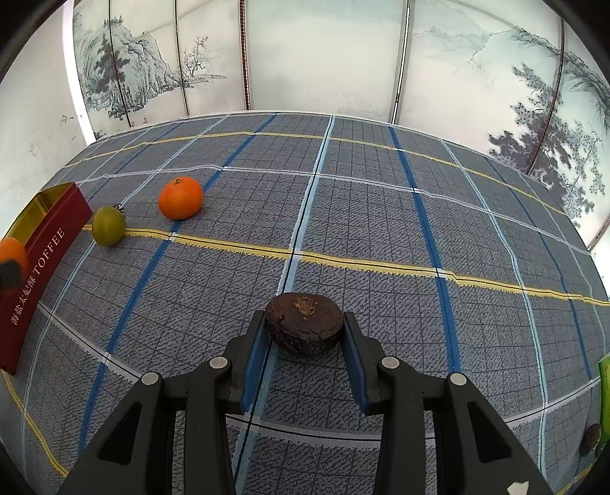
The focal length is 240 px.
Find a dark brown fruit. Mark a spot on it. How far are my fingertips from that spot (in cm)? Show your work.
Where the fingertips would meet: at (304, 323), depth ≈ 12.9 cm
Dark brown fruit: at (304, 323), depth ≈ 10.2 cm
Forward = object depth - fingertip depth = 10.2 - 12.9 = -2.7 cm
Right of the fingertips ≈ 0.0 cm
Down from the fingertips ≈ -0.7 cm
Distance = √(forward² + right² + down²) = √((-2.7)² + 0.0² + (-0.7)²) = 2.8 cm
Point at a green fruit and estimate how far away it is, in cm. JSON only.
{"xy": [109, 221], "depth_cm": 14.8}
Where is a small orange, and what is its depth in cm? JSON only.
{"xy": [181, 198], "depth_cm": 16.6}
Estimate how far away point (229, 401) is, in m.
0.062
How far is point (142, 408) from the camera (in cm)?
4.8
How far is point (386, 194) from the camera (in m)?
0.208
